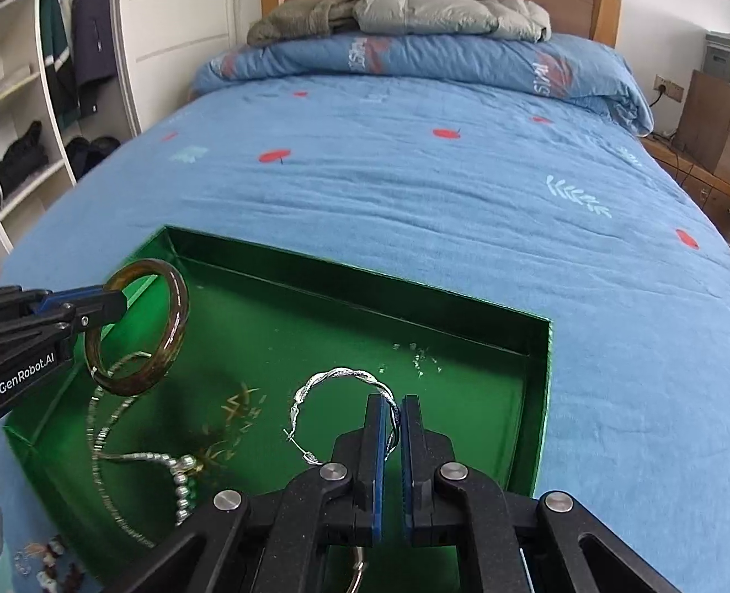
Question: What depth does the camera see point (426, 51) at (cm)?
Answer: 78.3 centimeters

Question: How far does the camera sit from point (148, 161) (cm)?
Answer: 48.7 centimeters

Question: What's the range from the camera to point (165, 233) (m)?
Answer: 0.250 meters

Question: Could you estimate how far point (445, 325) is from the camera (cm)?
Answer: 19.4 centimeters

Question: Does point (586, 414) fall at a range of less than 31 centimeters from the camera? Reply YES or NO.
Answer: YES

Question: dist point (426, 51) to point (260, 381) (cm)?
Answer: 99.2 centimeters

